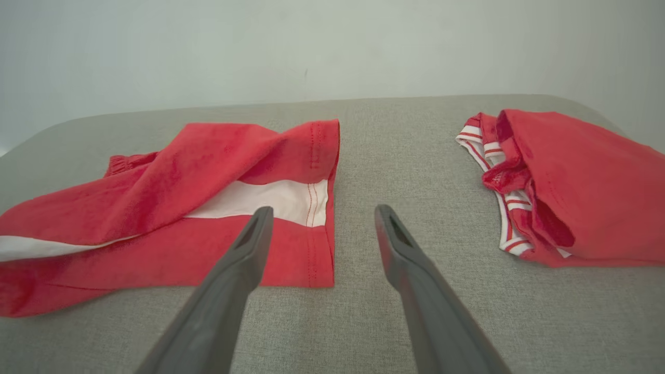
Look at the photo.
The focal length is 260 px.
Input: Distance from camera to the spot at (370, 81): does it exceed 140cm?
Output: no
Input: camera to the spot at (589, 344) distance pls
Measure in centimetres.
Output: 15.6cm
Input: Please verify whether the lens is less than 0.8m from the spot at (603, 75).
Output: yes
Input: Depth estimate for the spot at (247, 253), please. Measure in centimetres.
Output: 8.3cm
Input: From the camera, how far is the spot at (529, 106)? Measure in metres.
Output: 0.379m
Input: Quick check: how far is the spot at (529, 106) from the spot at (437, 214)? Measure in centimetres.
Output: 29.9cm
